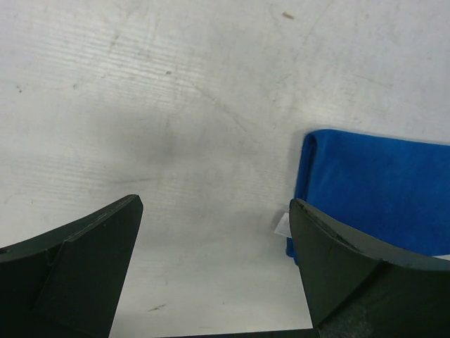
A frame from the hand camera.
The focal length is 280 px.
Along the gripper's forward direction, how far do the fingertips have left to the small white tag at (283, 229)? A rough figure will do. 7 cm
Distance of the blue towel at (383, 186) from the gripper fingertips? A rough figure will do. 26 cm
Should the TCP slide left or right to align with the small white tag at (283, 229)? right
